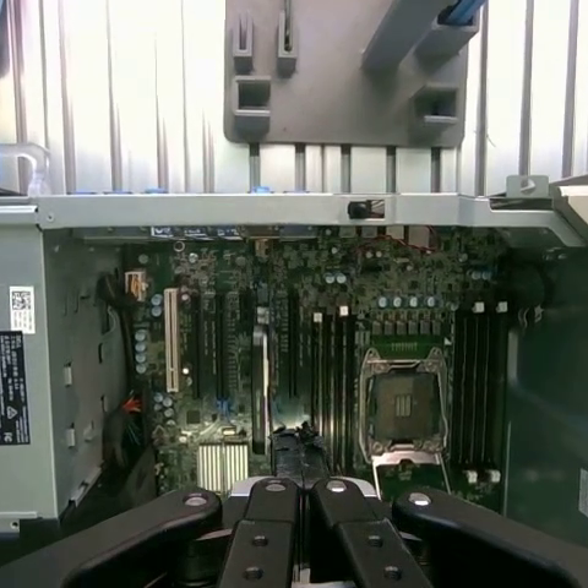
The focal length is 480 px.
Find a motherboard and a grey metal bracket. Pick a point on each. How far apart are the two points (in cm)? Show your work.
Motherboard: pixel (354, 336), depth ≈ 41.3 cm
Grey metal bracket: pixel (336, 72), depth ≈ 40.8 cm
Offset across the image ≈ 22.5 cm
Depth offset = 41.3 - 40.8 = 0.5 cm
Straight-line distance = sqrt(offset across the image^2 + depth offset^2) = sqrt(22.5^2 + 0.5^2) = 22.5 cm
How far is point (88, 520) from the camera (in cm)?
28.4
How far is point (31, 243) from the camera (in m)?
0.257
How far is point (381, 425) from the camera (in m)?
0.421
